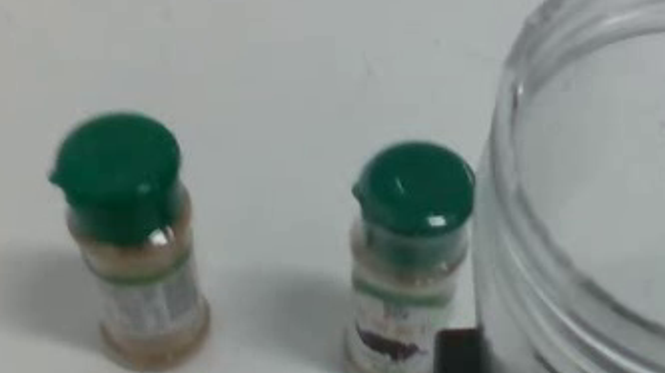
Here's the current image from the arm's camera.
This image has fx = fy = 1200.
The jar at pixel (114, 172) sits 35.8 cm from the camera.
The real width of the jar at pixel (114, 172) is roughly 3.4 cm.
